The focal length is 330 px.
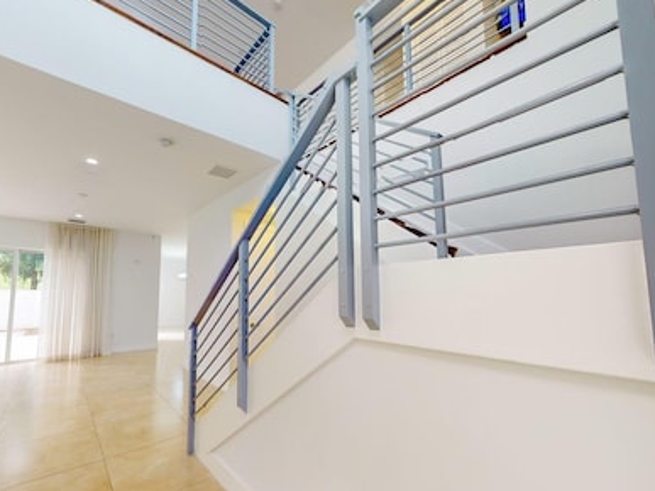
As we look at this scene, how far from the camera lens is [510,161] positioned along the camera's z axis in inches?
80.9

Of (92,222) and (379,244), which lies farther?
(92,222)

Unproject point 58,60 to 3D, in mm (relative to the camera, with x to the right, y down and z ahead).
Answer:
(-1674, -1126, 1896)

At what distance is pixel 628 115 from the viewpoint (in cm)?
70

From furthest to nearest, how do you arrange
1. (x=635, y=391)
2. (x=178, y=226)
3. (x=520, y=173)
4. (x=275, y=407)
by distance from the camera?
(x=178, y=226), (x=520, y=173), (x=275, y=407), (x=635, y=391)

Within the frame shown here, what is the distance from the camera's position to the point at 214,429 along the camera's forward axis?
6.17 feet

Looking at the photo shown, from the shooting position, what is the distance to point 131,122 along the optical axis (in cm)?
234

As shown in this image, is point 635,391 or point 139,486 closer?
point 635,391

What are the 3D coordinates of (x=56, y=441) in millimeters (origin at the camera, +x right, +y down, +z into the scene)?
(-2065, 1481, 2112)

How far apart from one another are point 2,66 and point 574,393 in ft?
9.67

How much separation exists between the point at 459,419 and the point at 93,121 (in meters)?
2.88

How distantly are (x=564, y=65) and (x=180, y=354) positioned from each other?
6.03 meters

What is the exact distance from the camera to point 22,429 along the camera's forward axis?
2.27 meters

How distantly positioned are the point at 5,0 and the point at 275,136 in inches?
77.6

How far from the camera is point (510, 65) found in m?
2.23

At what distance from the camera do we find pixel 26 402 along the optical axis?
287 cm

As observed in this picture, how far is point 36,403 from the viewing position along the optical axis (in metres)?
2.84

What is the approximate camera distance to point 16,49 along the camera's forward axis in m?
1.75

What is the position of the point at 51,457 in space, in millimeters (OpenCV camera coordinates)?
(-1884, 1442, 1879)

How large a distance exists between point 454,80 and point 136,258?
5960 millimetres

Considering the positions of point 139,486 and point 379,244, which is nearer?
point 379,244

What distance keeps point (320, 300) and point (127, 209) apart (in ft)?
14.2

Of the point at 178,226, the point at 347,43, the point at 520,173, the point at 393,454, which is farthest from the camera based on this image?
the point at 178,226
